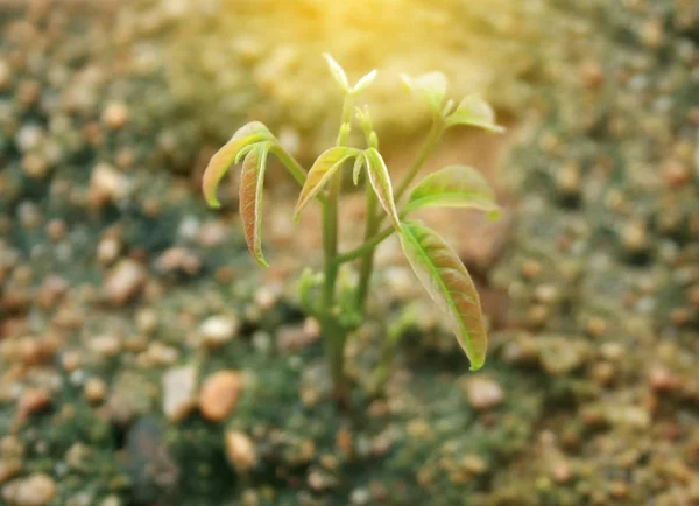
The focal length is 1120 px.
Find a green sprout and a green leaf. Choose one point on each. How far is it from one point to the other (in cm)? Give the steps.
Green sprout: pixel (381, 205), depth ≈ 29.0 cm
Green leaf: pixel (447, 287), depth ≈ 26.7 cm
Offset across the image ≈ 2.5 cm
Depth offset = 29.0 - 26.7 = 2.3 cm
Straight-line distance = √(offset across the image² + depth offset²) = √(2.5² + 2.3²) = 3.4 cm
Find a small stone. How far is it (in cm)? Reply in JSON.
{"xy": [179, 392], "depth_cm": 34.8}
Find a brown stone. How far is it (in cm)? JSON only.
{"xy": [220, 394], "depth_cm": 34.6}
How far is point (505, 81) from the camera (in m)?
0.423
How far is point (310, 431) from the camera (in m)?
0.347
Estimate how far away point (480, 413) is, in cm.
35.6
